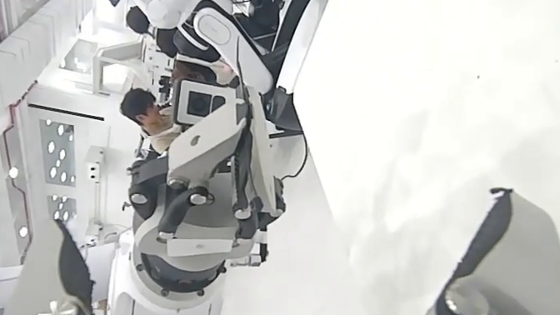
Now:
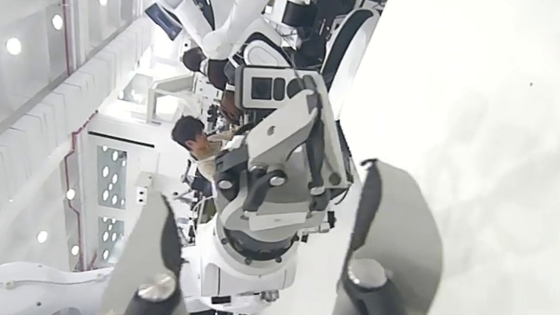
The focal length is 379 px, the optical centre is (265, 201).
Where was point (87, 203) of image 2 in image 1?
[33, 182]
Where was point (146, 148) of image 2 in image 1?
[95, 121]
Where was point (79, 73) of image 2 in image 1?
[12, 39]
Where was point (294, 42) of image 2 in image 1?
[247, 9]
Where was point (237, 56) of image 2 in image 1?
[187, 25]
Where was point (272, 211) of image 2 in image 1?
moved
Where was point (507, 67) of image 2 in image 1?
[456, 58]
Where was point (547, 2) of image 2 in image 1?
out of view
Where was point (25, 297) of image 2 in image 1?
out of view
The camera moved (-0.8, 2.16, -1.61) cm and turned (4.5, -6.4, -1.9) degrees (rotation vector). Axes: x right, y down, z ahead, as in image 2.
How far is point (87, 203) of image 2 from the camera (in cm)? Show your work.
Same point in image 1: (33, 182)
Lens distortion: small
With the camera's turn undone = (33, 182) rotated by (-4.5, 6.4, 1.9) degrees = (88, 206)
Disparity in y = 206 - 203 = 3 px, too small to triangulate
Depth ≈ 585.7 cm
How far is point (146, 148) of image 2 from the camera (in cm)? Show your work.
Same point in image 1: (95, 121)
Lens distortion: small
With the camera's turn undone = (95, 121) rotated by (-4.5, 6.4, 1.9) degrees = (148, 150)
Disparity in x = 148 - 146 = 2 px, too small to triangulate
Depth ≈ 569.6 cm
